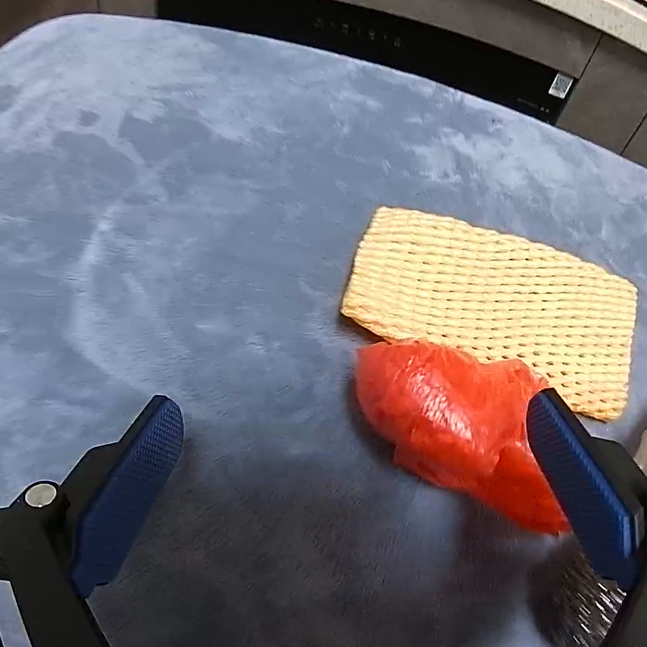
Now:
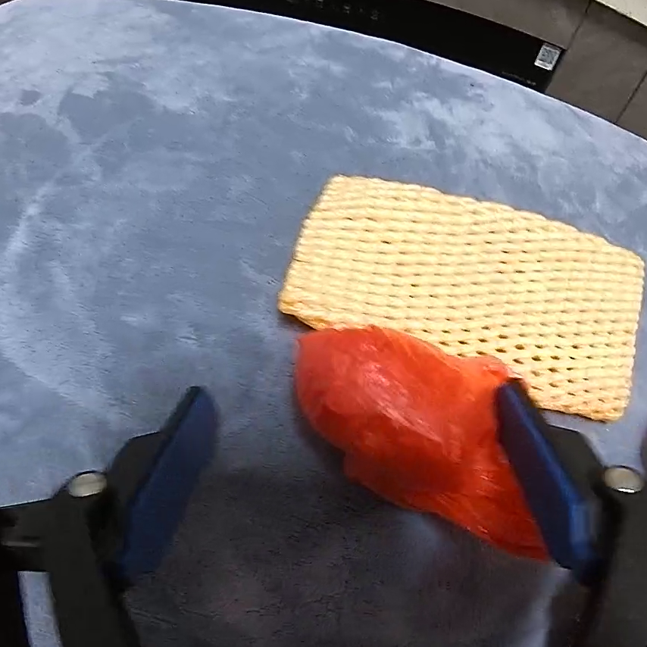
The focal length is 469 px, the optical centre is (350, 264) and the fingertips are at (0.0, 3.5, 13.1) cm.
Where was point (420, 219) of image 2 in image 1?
[454, 246]
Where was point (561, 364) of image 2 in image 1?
[570, 368]
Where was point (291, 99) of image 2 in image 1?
[334, 132]
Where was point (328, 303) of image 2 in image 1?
[383, 309]
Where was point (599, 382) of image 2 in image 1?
[601, 385]
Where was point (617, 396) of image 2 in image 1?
[615, 398]
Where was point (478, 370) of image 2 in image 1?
[504, 375]
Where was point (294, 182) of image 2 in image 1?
[341, 210]
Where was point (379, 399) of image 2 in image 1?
[423, 403]
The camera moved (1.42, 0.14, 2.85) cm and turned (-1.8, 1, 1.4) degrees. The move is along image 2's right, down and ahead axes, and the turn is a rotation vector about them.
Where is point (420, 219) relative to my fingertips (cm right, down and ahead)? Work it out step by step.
In image 1: (454, 246)
Lens distortion: small
Corrected for the turn = (454, 246) rotated by (1.8, -1, -1.4) degrees = (445, 229)
Disparity in x = 445 − 420 = 25 px
Pixels from centre = 445 − 350 = 95 px
Depth = (focal length × move right − pixels from centre × move ahead) ÷ disparity = (469 × 1.42 − 95 × 2.85) ÷ 25 = (665.98 − 270.75) ÷ 25 = 395.23 ÷ 25 = 15.8 cm
Right of the camera = (x − centre x) × depth ÷ focal length = (420 − 350) × 15.8 ÷ 469 = 2.4 cm
Down from the camera = (y − centre y) × depth ÷ focal length = (219 − 264) × 15.8 ÷ 469 = -1.5 cm
From the fingertips = (right, down, depth) − fingertips = (2.4, -1.5, 15.8) − (0.0, 3.5, 13.1) = (2.4, -5.0, 2.7) cm
Between the fingers? no
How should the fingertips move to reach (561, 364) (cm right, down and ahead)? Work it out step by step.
In image 1: (570, 368)
Lens distortion: too large to triangulate
Depth by eye ≈ 14.7 cm
Right of the camera ≈ 7.3 cm
Down from the camera ≈ 3.4 cm
From the fingertips = (right, down, depth) − fingertips = (7.3, 3.4, 14.7) − (0.0, 3.5, 13.1) = (7.3, -0.1, 1.6) cm
Between the fingers? no
